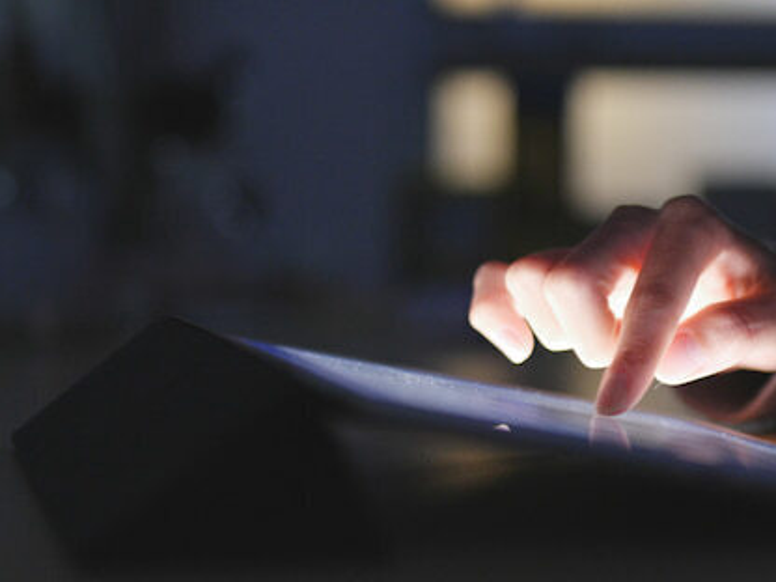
How far is the tablet stand from me, looking through this camera?

Somewhere near 41.9 centimetres.

Estimate the camera's range to the tablet.

Around 44.6 centimetres.

